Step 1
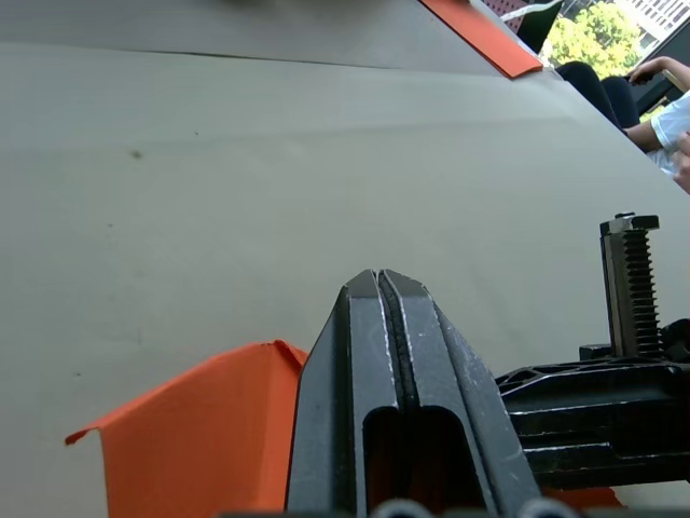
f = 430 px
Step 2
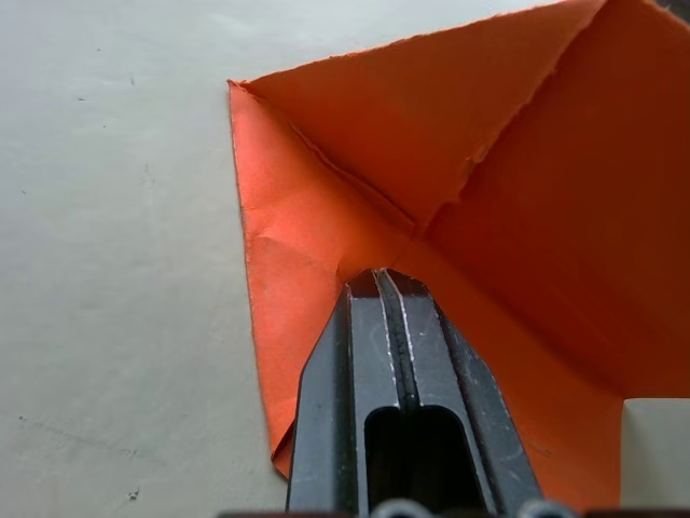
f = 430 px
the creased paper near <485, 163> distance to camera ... 8.3 cm
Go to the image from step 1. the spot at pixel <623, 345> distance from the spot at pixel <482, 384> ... 9.4 cm
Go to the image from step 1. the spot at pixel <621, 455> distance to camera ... 10.4 cm
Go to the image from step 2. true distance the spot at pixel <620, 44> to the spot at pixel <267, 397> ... 8.4 cm
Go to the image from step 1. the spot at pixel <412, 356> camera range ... 6.6 cm
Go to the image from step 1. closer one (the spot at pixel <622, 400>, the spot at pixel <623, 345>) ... the spot at pixel <622, 400>
